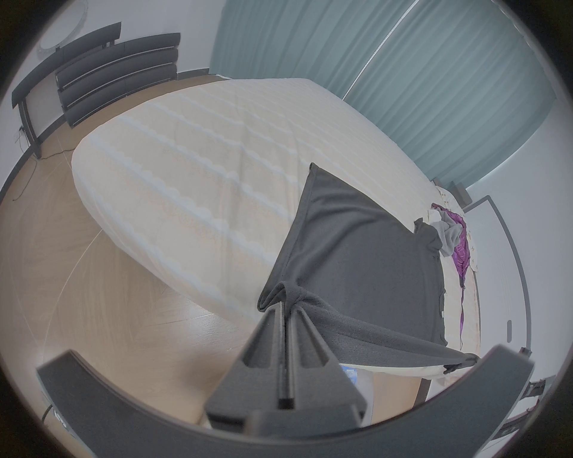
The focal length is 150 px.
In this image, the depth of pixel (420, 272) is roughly 34.0 centimetres.
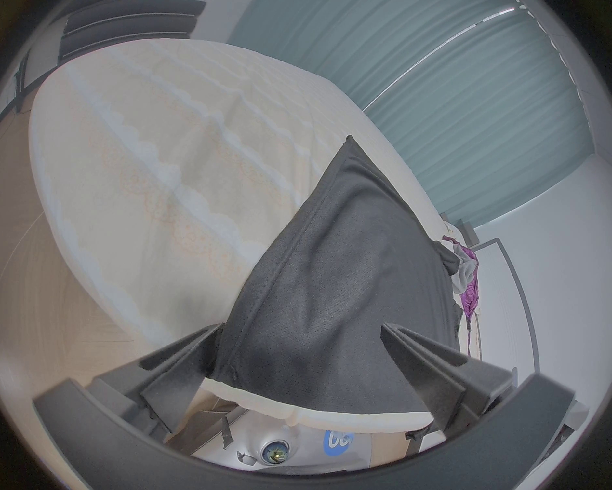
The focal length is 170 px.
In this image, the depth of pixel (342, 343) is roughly 12.0 centimetres.
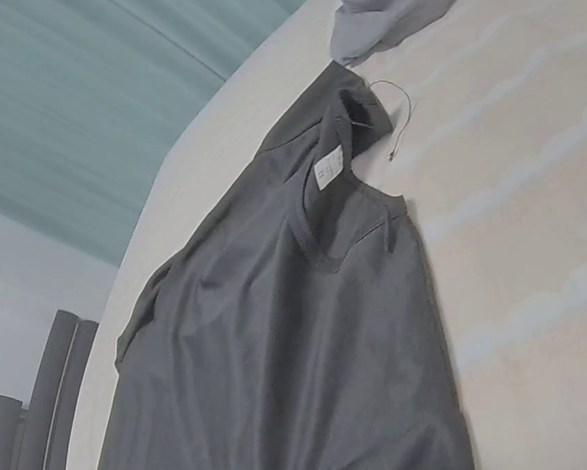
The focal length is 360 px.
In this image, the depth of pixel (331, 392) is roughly 18.1 centimetres.
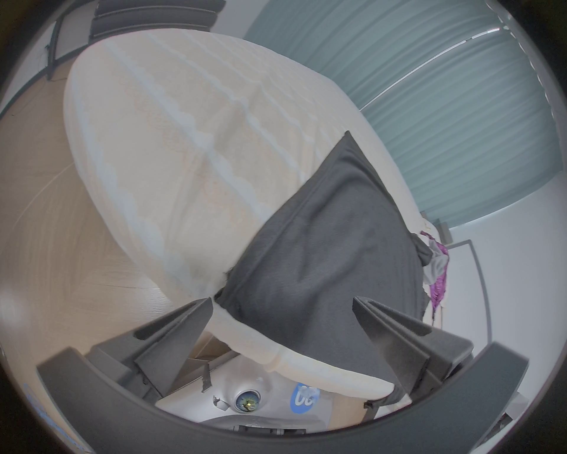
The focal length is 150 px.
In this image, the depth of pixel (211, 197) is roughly 10.3 centimetres.
